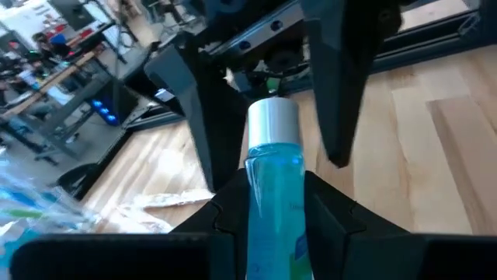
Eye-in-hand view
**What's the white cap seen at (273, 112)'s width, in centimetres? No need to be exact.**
2 cm.

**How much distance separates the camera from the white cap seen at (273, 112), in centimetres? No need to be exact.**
10 cm.

